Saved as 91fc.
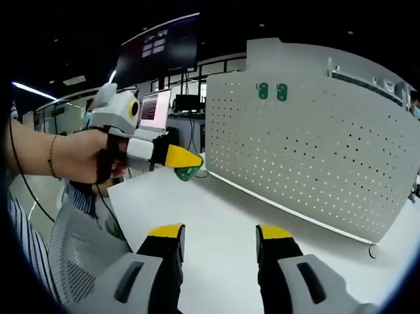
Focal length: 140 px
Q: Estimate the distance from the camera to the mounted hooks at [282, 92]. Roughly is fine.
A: Looks like 28 cm.
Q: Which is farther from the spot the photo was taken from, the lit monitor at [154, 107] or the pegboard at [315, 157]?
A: The lit monitor is further.
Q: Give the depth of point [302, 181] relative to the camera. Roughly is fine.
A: About 31 cm.
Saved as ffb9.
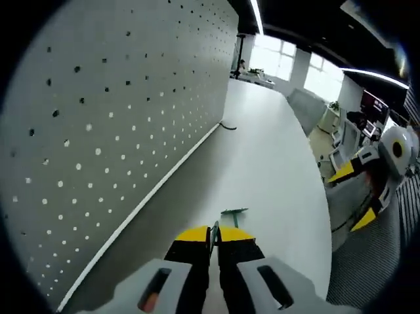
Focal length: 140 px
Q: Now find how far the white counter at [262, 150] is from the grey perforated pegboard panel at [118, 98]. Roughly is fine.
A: About 35 cm apart.
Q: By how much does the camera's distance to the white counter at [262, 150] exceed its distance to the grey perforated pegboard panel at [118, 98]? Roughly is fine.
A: 27 cm, approximately.
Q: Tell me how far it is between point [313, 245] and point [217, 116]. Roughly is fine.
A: Approximately 41 cm.
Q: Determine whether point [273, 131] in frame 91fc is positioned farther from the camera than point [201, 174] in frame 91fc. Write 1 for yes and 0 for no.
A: 0
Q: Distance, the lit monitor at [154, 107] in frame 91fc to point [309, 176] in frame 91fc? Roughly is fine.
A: That's roughly 82 cm.
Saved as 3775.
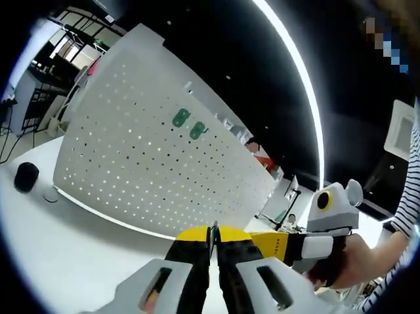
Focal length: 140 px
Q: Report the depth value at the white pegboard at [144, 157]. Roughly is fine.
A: It's roughly 28 cm from the lens.
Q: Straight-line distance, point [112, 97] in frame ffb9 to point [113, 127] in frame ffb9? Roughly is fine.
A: Best guess: 3 cm.
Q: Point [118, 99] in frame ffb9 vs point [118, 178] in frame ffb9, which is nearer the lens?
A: That would be point [118, 99] in frame ffb9.
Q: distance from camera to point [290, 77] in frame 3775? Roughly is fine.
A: Close to 170 cm.
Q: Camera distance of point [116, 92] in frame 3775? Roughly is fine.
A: 21 cm or so.
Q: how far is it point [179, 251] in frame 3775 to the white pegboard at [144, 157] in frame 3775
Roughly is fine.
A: ~25 cm
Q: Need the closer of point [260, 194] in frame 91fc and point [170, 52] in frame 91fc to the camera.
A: Point [260, 194] in frame 91fc is closer to the camera.
